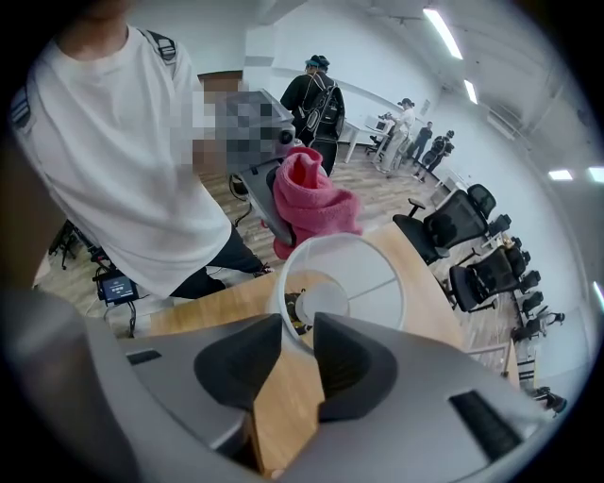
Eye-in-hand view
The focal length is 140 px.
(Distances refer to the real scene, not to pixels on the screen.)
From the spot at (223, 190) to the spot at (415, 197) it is 3.67 m.
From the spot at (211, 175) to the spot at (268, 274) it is 2.17 m.
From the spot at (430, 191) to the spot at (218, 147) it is 4.84 m.
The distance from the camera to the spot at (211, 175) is 1.85 m.
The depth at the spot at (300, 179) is 0.12 m.
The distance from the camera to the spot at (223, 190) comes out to 1.72 m.
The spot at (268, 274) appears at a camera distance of 0.47 m.
